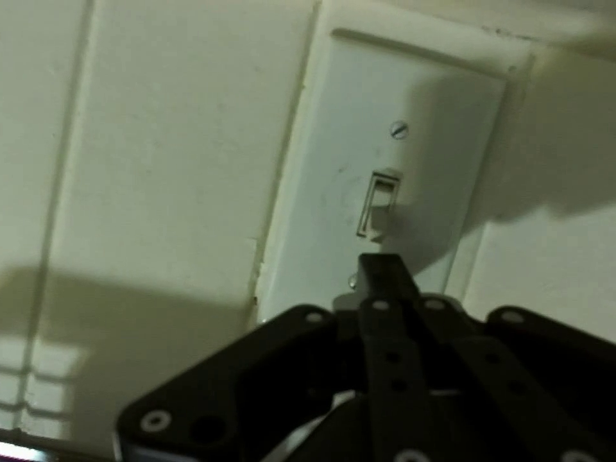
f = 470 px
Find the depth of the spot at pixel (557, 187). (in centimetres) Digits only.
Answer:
18.9
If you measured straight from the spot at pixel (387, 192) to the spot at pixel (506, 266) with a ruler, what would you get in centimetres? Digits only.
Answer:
5.8
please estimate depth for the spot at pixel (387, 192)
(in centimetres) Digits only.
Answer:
18.3
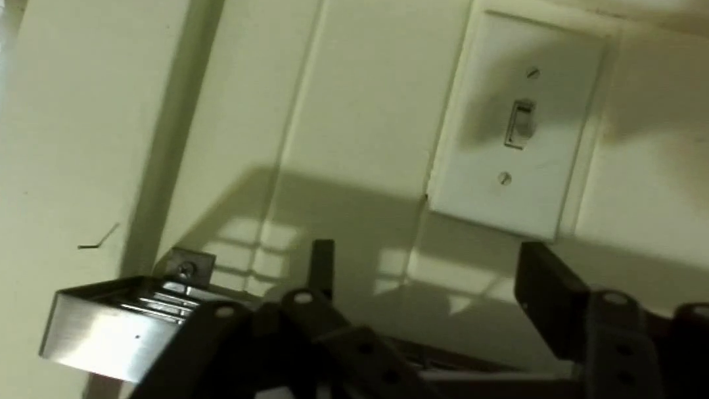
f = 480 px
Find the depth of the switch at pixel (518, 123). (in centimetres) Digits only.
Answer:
26.8
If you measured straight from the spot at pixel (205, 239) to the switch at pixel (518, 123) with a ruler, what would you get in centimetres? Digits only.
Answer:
18.3
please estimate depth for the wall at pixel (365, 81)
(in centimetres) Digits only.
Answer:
27.3
